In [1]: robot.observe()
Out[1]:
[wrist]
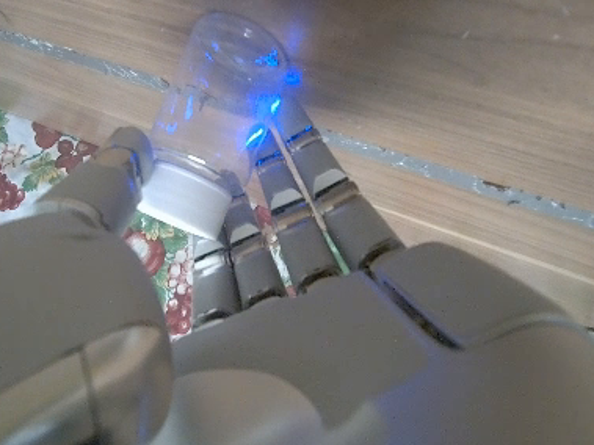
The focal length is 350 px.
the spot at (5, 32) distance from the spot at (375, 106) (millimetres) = 260
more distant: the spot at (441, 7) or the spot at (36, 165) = spot at (36, 165)
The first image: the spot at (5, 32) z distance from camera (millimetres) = 223
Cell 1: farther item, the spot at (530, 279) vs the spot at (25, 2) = spot at (530, 279)
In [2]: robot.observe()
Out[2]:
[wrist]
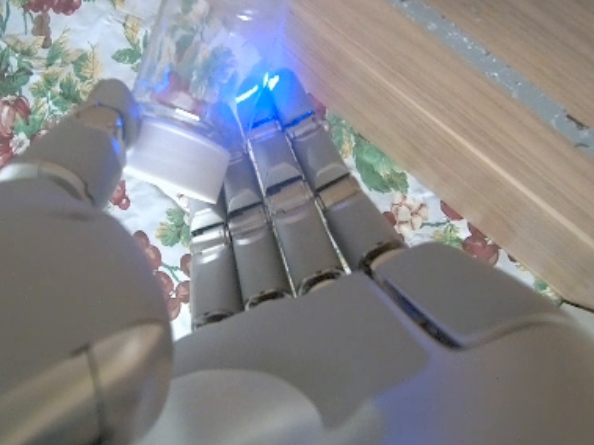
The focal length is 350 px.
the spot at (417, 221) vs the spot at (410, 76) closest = spot at (410, 76)
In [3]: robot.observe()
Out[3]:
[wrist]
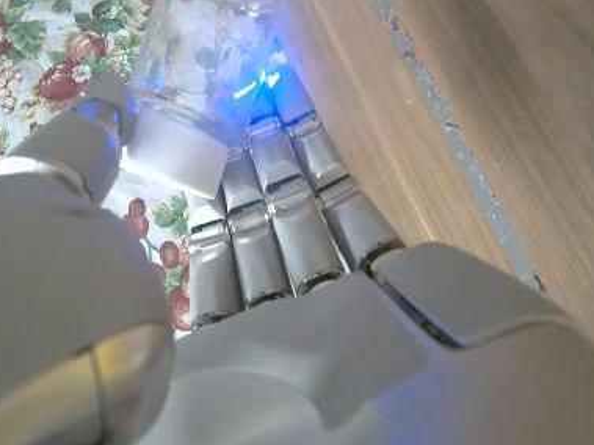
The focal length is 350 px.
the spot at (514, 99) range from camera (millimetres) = 208
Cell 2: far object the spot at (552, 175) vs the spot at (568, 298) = spot at (568, 298)
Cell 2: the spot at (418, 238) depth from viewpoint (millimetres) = 485
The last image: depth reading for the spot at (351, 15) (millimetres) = 325
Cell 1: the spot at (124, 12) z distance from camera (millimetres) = 155
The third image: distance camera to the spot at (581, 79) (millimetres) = 173
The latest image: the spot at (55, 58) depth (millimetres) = 514
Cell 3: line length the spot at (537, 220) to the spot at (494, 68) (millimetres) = 87
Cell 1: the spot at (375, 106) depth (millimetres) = 163
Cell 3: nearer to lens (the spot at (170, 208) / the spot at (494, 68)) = spot at (494, 68)
